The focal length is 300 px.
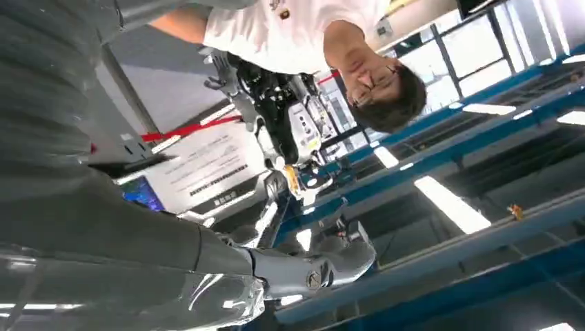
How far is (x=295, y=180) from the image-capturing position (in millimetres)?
2189
